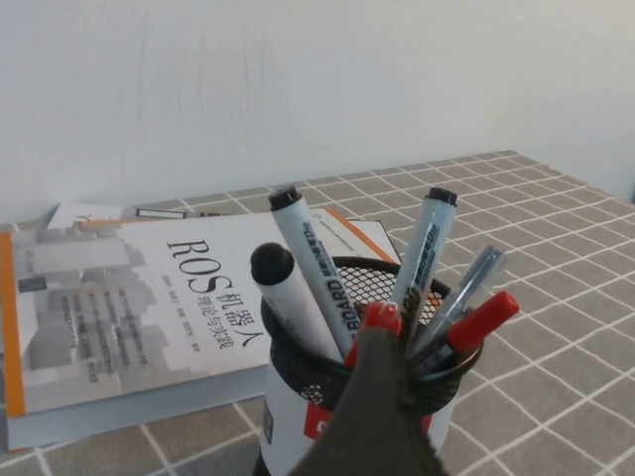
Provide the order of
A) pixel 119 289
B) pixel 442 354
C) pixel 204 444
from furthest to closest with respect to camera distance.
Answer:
pixel 119 289
pixel 204 444
pixel 442 354

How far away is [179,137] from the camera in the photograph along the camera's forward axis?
55.5cm

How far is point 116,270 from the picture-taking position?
15.45 inches

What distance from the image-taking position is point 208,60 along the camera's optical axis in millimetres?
540

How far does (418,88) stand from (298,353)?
546 mm

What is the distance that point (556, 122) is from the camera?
890 millimetres

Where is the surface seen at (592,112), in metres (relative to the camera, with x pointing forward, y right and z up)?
(0.933, 0.433, 0.207)

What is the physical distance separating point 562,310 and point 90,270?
0.341 metres

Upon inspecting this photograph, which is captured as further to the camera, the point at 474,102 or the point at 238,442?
the point at 474,102

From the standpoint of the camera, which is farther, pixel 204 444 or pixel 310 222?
pixel 204 444

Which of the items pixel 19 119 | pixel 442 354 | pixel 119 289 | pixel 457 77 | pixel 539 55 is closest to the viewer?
pixel 442 354

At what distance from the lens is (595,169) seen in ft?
3.326

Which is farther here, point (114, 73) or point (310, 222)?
point (114, 73)

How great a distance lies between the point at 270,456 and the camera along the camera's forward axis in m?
0.258

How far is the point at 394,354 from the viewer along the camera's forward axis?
96 mm

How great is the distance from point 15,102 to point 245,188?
0.749 feet

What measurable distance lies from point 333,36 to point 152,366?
1.350ft

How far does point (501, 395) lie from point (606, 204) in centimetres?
42.1

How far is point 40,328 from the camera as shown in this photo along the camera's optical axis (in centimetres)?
33.1

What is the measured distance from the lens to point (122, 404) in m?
0.297

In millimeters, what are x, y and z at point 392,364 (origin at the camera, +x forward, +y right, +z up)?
(91, 12, -18)

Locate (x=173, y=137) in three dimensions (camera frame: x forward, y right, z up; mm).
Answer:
(552, -126, 100)

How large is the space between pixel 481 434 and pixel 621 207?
464 millimetres
